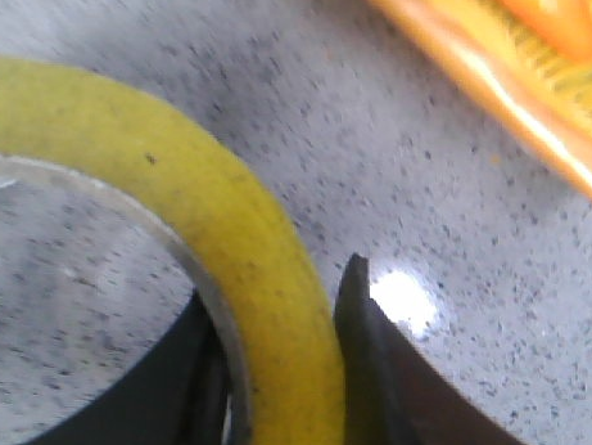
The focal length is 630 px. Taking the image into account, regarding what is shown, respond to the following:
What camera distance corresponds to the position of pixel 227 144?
8.70 inches

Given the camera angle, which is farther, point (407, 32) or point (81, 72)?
point (407, 32)

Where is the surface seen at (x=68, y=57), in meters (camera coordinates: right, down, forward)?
(-0.080, -0.058, 0.221)

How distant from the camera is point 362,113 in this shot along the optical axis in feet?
0.729

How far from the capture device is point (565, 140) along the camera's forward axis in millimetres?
156

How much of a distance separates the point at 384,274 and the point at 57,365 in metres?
0.116

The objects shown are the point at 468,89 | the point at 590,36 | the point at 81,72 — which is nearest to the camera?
the point at 81,72

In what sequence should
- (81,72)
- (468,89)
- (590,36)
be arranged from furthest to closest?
(590,36) > (468,89) > (81,72)

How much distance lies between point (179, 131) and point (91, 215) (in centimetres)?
13.2

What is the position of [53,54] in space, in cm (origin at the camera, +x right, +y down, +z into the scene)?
(-8.6, -5.9, 22.1)

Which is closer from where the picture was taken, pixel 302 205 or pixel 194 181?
pixel 194 181

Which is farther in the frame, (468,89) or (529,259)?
(529,259)

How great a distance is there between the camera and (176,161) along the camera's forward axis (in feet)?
0.313

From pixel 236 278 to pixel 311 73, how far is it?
0.140 m

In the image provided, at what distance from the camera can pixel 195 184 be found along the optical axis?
0.096 metres

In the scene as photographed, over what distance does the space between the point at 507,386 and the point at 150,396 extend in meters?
0.171

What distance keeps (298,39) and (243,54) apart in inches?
0.81

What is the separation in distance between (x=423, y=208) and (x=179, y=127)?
0.457 ft

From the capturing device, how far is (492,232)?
22.2 centimetres

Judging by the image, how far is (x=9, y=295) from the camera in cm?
21.7

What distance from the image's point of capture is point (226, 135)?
0.725ft

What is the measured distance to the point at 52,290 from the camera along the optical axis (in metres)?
0.217

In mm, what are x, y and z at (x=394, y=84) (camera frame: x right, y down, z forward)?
(35, -49, 223)
